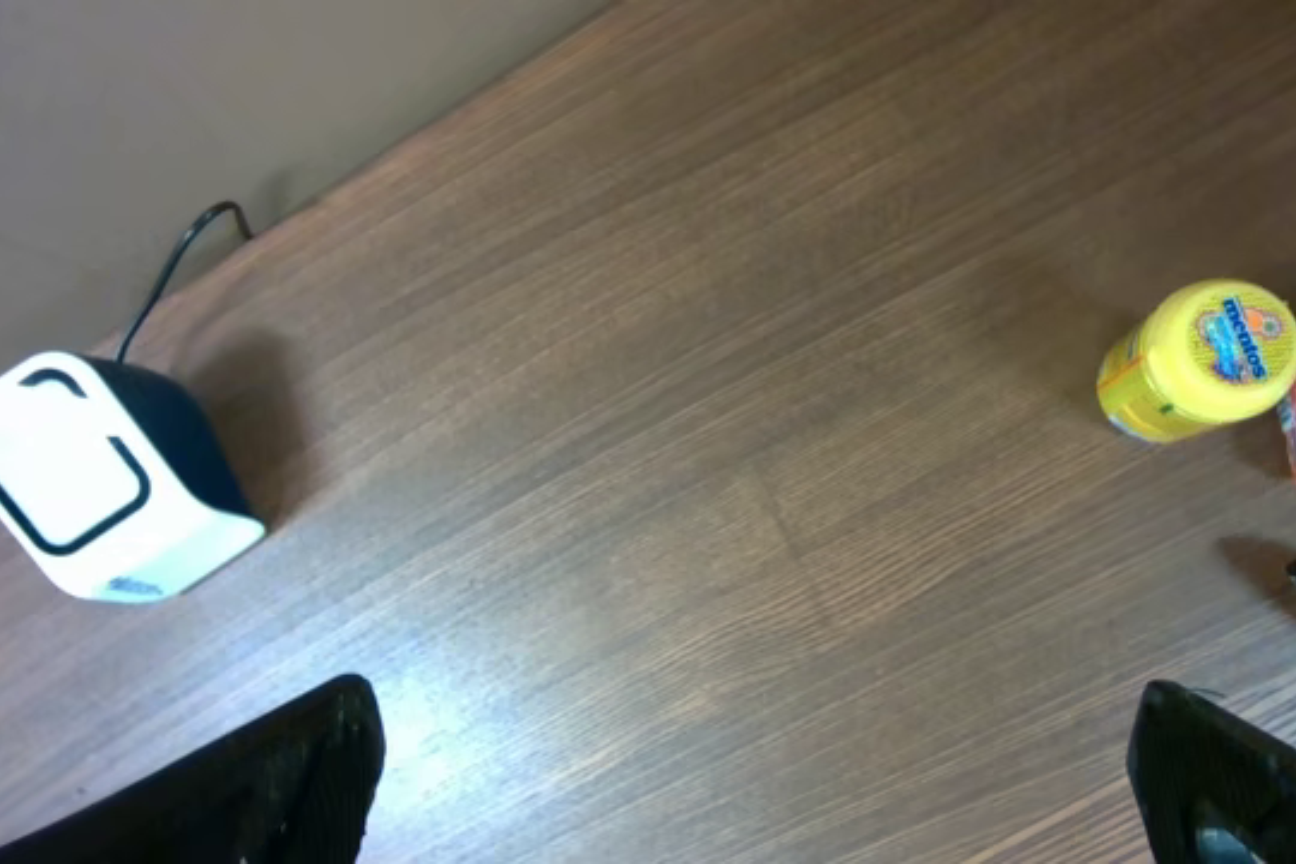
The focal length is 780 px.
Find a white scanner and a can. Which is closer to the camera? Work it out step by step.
White scanner: at (121, 502), depth ≈ 39.6 cm
Can: at (1198, 370), depth ≈ 30.6 cm
Depths: 30.6 < 39.6
Answer: can
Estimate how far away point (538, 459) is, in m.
0.438
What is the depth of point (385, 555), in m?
0.443
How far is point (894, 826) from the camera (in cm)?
38.1
